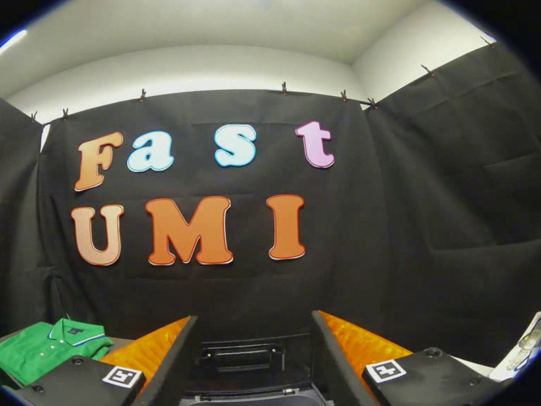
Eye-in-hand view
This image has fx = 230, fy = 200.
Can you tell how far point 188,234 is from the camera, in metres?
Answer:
0.895 m
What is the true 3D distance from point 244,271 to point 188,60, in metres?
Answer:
1.549 m
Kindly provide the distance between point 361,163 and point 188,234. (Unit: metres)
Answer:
0.961 m
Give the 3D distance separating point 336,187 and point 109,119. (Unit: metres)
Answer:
1.278 m
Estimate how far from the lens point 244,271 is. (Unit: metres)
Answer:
0.913 m
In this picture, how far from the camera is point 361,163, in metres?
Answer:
1.144 m
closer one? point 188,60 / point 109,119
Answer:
Point 109,119
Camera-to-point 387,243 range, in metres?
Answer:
1.058 m
